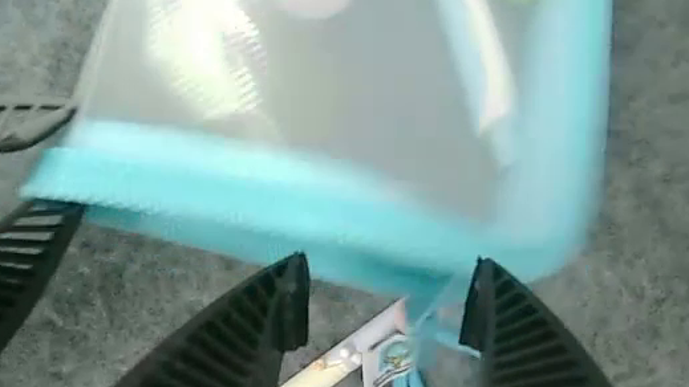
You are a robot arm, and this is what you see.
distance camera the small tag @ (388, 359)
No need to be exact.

About 0.25 metres.

